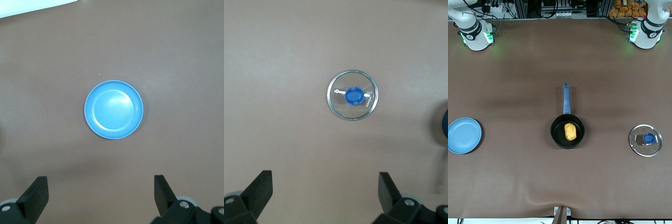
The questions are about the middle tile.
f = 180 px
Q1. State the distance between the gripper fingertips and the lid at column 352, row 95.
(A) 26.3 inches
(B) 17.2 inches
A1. B

